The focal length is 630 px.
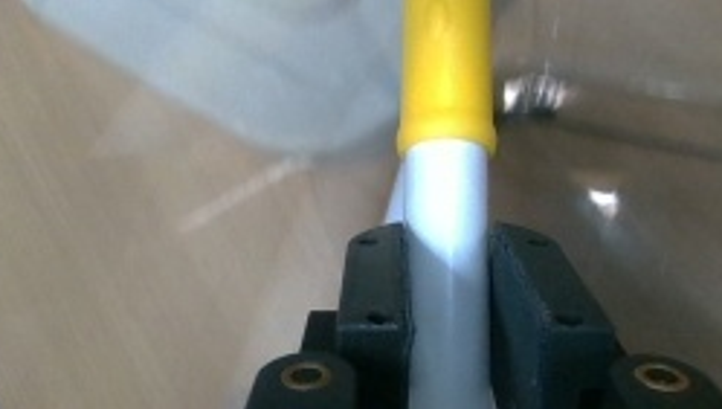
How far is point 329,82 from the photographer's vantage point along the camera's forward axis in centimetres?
18.5

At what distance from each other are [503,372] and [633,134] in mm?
102

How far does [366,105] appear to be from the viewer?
180mm

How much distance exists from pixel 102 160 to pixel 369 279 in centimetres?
14.8

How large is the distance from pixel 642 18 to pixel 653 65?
0.01 m

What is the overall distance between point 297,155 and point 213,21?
0.05 metres

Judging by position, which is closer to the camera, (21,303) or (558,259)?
(558,259)

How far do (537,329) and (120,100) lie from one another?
0.571 ft

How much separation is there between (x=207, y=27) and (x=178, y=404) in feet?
0.38

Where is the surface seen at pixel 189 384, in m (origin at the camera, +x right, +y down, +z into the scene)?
(-0.050, 0.053, 0.183)

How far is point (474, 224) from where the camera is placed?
0.10 metres

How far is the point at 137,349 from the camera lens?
0.623 ft

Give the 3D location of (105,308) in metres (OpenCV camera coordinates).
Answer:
(-0.079, 0.032, 0.195)

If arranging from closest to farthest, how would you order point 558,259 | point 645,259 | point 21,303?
point 558,259 → point 645,259 → point 21,303

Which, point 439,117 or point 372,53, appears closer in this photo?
point 439,117

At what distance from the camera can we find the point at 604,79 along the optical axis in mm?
170

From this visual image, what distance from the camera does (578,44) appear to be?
0.17 m

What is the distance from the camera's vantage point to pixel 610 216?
0.530 feet

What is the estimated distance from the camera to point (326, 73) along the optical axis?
18.5 cm

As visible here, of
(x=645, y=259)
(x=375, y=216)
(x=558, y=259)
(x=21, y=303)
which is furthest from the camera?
(x=21, y=303)

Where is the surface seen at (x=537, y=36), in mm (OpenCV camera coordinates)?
(49, -47, 177)

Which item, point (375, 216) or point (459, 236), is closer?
point (459, 236)

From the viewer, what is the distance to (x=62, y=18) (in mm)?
219
